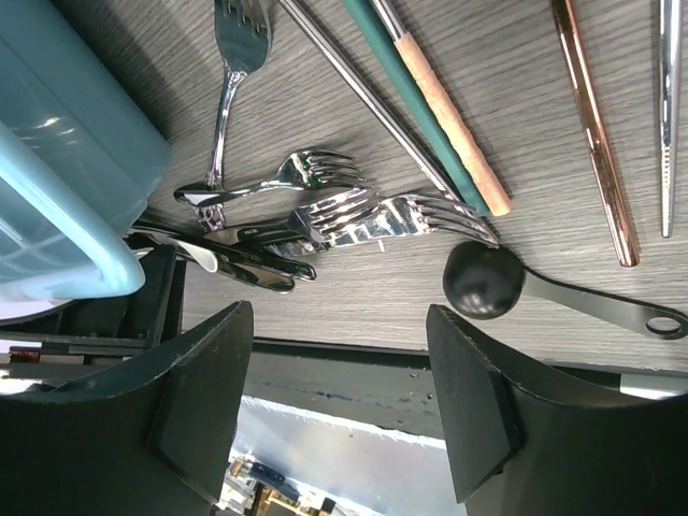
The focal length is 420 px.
<question>In this picture, how far from the camera is point (151,235)?</question>
<answer>Roughly 0.322 meters.</answer>
<question>Is point (333,86) out past 0.12 meters from the camera?</question>
<answer>yes</answer>
<question>Depth reading at point (202,288)?</question>
<answer>Around 0.385 meters.</answer>
<question>Measure the straight-line distance from point (202,288) to point (167,262).</question>
<answer>Somewhere around 0.085 meters.</answer>
<question>0.5 meters: is point (167,262) farther than that from the camera?</question>
<answer>no</answer>
